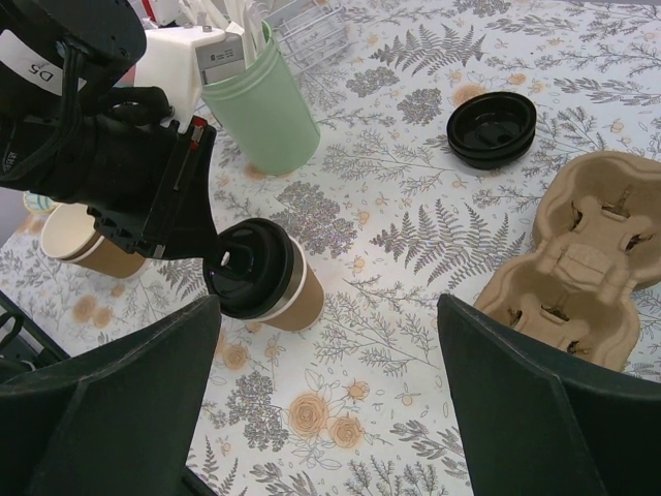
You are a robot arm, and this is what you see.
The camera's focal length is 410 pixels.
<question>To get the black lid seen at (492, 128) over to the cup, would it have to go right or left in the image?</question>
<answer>left</answer>
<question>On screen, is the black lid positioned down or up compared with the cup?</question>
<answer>up</answer>
